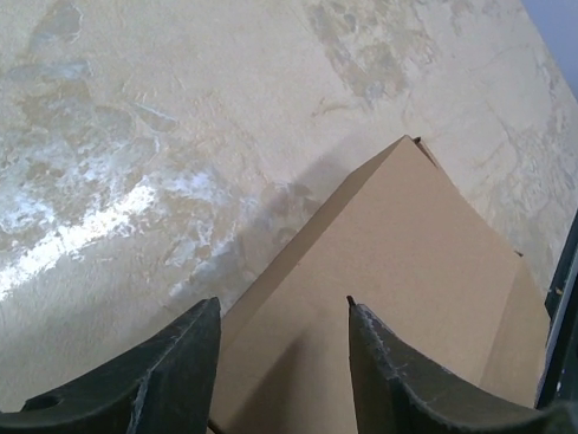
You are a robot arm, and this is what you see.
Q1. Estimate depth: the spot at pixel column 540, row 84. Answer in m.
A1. Its depth is about 0.515 metres.

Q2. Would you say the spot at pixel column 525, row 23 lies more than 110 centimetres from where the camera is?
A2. No

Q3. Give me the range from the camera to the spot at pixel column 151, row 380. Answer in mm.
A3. Estimated at 84 millimetres.

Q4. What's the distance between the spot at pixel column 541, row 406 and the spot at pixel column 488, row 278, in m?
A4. About 0.183 metres.

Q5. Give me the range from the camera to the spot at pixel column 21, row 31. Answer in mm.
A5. 193 millimetres or so.

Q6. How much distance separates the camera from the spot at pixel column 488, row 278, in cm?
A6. 22.4 centimetres.

